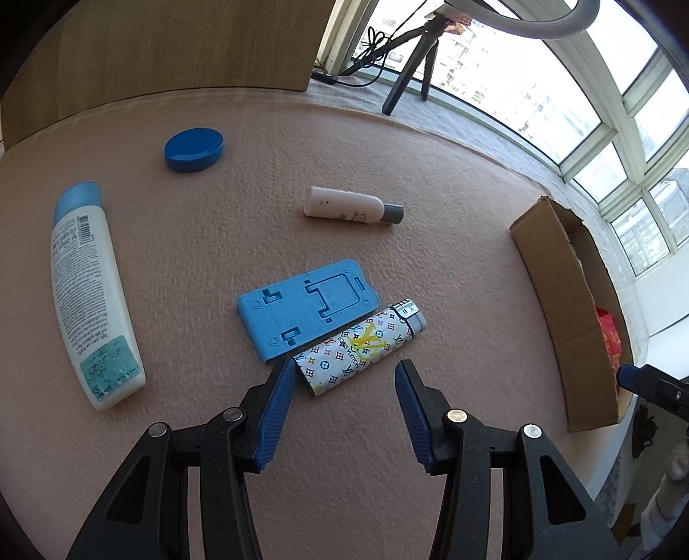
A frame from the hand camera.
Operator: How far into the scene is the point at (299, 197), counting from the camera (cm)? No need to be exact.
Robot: The camera is 18 centimetres from the point at (299, 197).
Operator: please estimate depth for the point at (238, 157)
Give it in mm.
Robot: 181 millimetres or so.
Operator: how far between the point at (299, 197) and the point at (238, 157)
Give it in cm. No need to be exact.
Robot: It comes to 7 centimetres.
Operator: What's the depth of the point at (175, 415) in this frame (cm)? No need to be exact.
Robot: Approximately 10 centimetres.
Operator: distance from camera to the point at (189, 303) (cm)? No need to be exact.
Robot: It's about 13 centimetres away.
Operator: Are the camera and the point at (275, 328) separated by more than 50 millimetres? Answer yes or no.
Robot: yes
